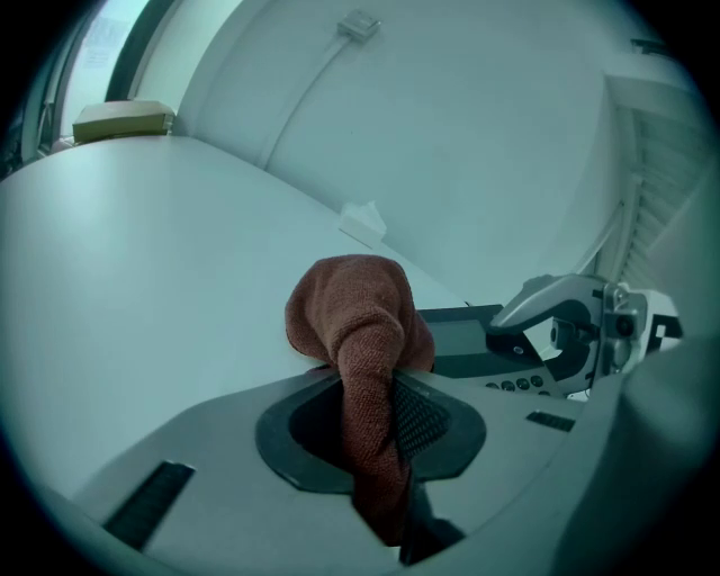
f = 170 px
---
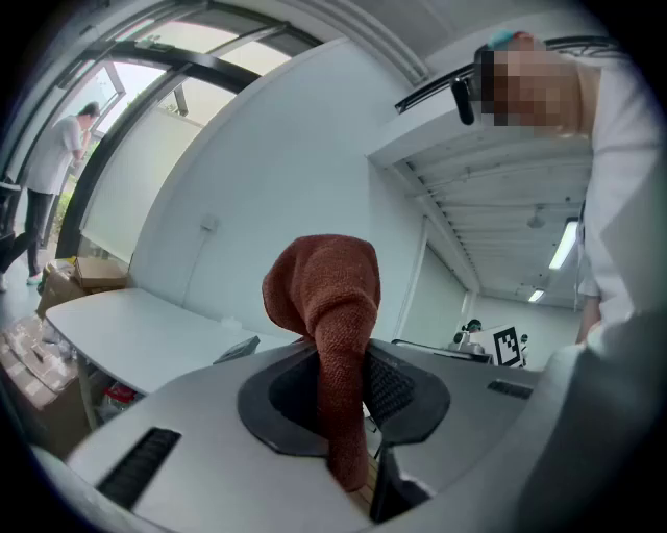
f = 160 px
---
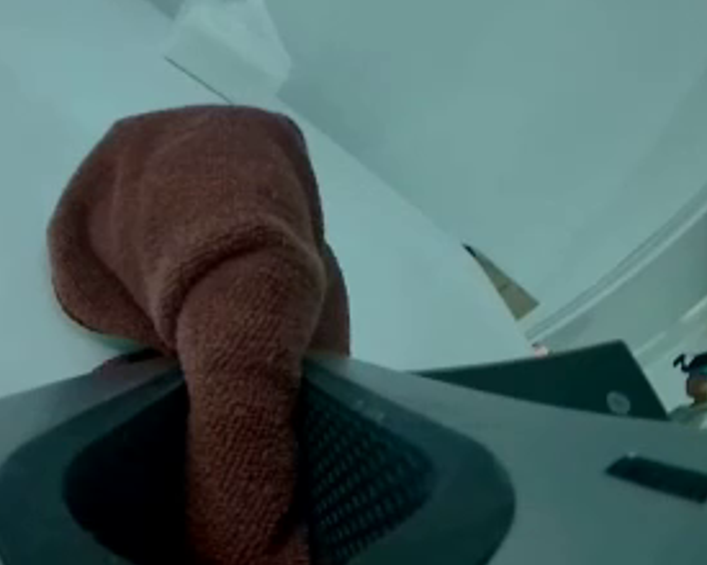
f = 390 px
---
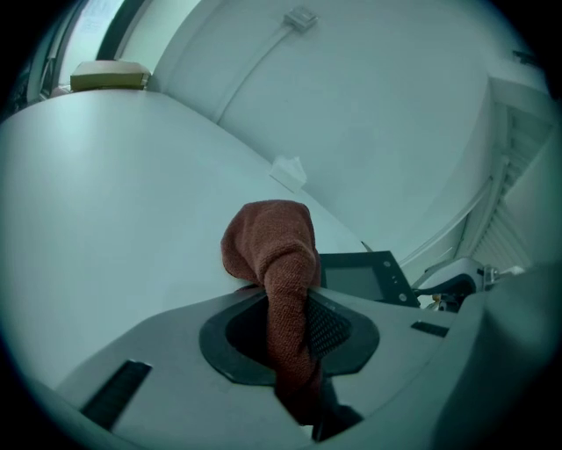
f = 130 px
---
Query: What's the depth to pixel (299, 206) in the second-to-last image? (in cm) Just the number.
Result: 10.1
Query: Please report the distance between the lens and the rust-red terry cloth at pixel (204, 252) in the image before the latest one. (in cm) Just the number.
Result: 8.7
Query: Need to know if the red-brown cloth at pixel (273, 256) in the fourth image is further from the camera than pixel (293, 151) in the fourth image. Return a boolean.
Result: false
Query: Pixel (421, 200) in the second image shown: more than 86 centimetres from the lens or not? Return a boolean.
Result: true
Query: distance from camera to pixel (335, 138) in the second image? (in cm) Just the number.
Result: 108.5
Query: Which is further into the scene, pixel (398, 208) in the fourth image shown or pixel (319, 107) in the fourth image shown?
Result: pixel (398, 208) in the fourth image shown
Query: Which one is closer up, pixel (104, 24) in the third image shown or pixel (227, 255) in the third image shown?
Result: pixel (227, 255) in the third image shown
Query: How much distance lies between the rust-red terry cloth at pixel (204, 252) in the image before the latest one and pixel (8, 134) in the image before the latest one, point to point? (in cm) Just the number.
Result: 11.4
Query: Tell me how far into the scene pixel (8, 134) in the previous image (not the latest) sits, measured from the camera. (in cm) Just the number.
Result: 10.7
